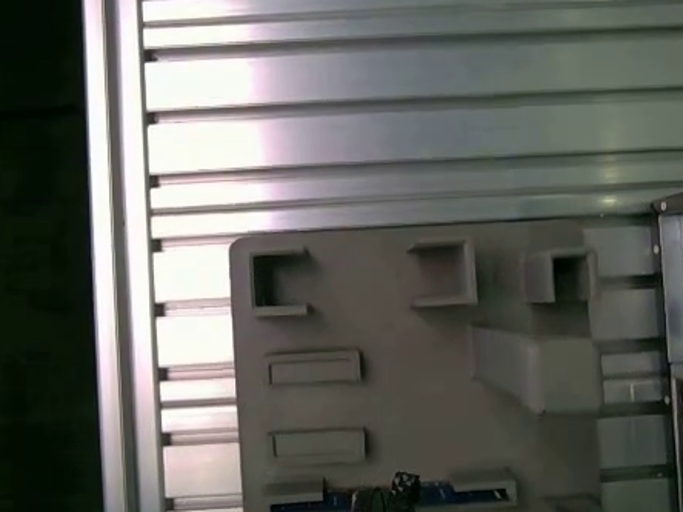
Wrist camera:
Q1. How far away does the spot at pixel (x=308, y=122) sit from the point where this was shot in meters?
A1. Depth: 0.381 m.

Q2. What's the length of the vector from the spot at pixel (x=11, y=285) to the grey fixture plate at (x=377, y=292) in meters?
A2. Roughly 1.054 m.

Q3. Measure the straight-line distance from the spot at pixel (x=56, y=140) to the spot at pixel (x=151, y=151). In meters, please.
A3. They're about 0.944 m apart.

Q4. How far do you reckon the spot at pixel (x=308, y=122) is from the spot at pixel (x=223, y=166) in meters?
A4. About 0.059 m, straight-line.

Q5. Say the depth of the grey fixture plate at (x=377, y=292). In meters, please.
A5. That's 0.368 m.

Q6. Find the depth of the spot at pixel (x=340, y=80). In meters, please.
A6. It's roughly 0.383 m from the lens.

Q7. Taking depth into account, what's the distance between the spot at pixel (x=340, y=80) and the spot at pixel (x=517, y=211) in meters?
A7. They're about 0.137 m apart.

Q8. what is distance of the spot at pixel (x=151, y=151) to the camera
In meters, please.
A8. About 0.380 m.

